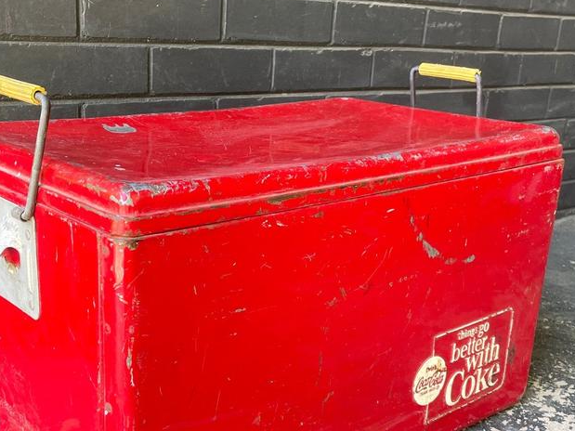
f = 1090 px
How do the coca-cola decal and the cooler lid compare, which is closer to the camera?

cooler lid

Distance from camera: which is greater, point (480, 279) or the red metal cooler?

point (480, 279)

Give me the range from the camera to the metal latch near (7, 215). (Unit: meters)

0.986

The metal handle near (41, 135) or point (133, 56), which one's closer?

metal handle near (41, 135)

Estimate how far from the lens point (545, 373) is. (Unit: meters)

1.402

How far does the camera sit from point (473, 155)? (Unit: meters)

1.097

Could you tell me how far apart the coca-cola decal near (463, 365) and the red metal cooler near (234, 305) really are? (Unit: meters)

0.366

